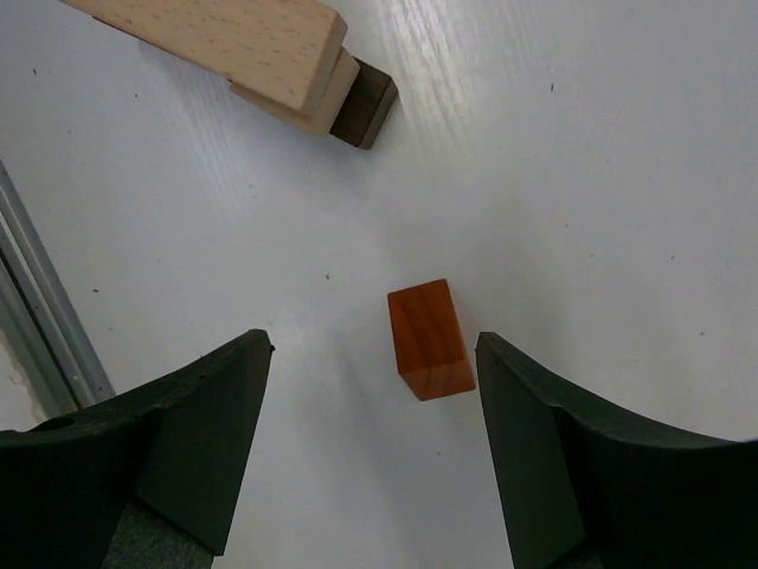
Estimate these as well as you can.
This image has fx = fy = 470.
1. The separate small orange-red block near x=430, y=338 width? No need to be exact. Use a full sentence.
A gripper closing on the separate small orange-red block near x=430, y=338 needs an opening of about 3 cm.
